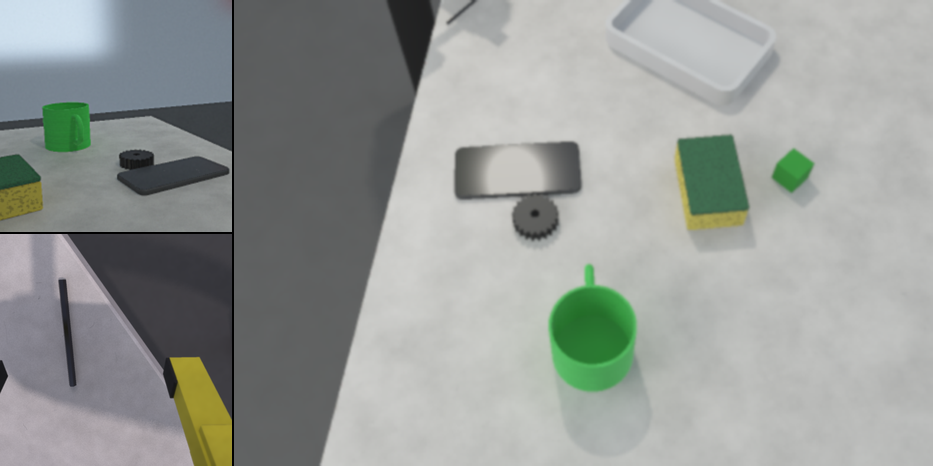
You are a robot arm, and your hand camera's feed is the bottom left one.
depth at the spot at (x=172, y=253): 86 centimetres
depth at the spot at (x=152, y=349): 97 centimetres
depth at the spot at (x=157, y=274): 89 centimetres
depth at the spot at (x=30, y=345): 17 centimetres
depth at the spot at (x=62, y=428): 19 centimetres
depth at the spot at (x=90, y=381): 17 centimetres
